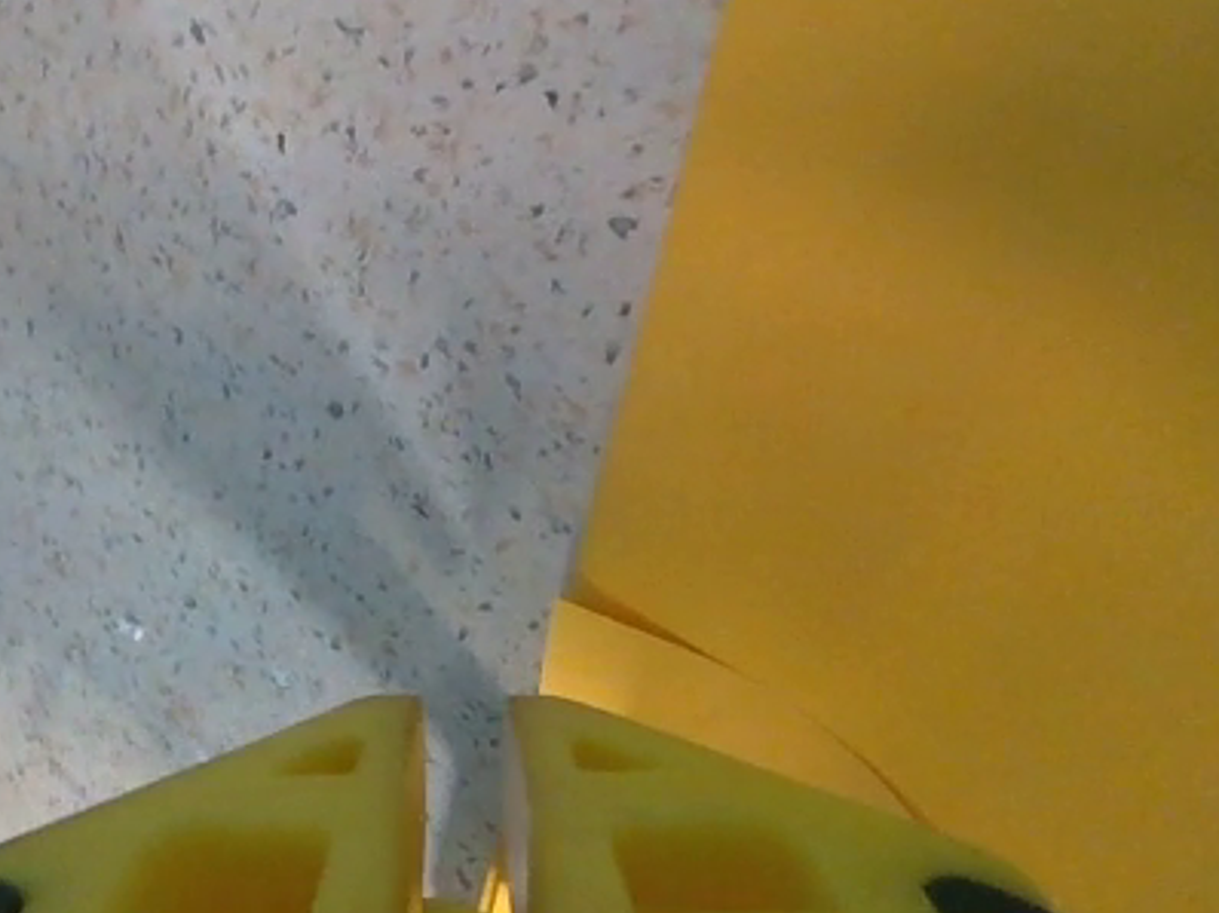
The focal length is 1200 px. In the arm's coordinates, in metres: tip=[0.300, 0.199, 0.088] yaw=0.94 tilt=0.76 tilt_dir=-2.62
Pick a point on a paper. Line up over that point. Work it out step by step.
Paper: at (1024, 421)
Going straight down, the gripper lands at: (852, 509)
Gap right in the picture ≈ 0.019 m
Gap up in the picture ≈ 0.014 m
Picture right, in the arm's axes = (cos(yaw), sin(yaw)) = (cos(0.94), sin(0.94)) = (0.590, 0.808)
Picture up, in the arm's axes = (-sin(yaw), cos(yaw)) = (-0.808, 0.590)
Move = gap right × picture right + gap up × picture up = 0.019 × (0.590, 0.808) + 0.014 × (-0.808, 0.590) = (0.000, 0.024) m
Goal = tip + move = (0.300, 0.199) + (0.000, 0.024) = (0.300, 0.223) m
Length of the move = √(0.000² + 0.024²) = 0.024 m
Lined up to begin with (within 0.02 m)? 0.024 ≥ 0.02, so no
